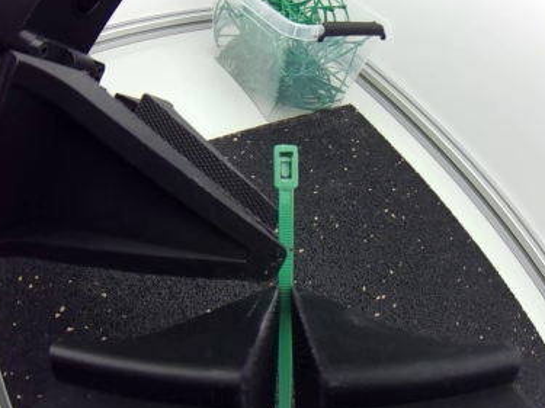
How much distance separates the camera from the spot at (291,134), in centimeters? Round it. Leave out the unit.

46

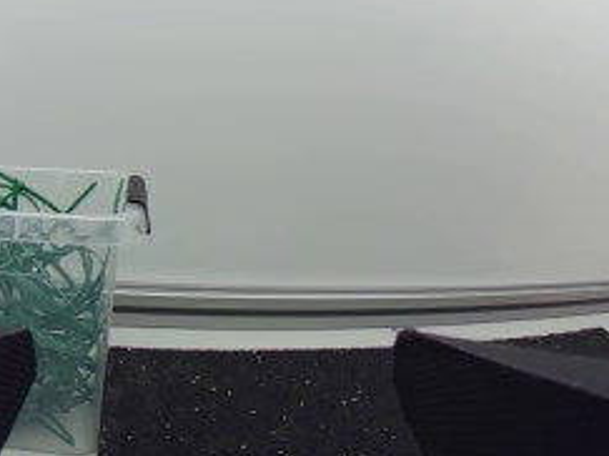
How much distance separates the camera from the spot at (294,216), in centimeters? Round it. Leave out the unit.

66

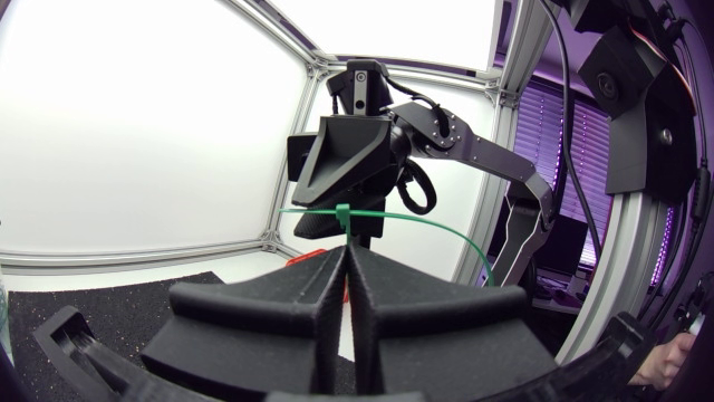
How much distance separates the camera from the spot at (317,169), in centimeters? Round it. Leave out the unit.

14

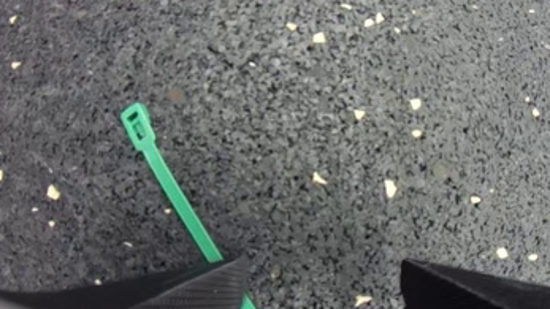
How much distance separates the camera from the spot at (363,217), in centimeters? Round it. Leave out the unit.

12

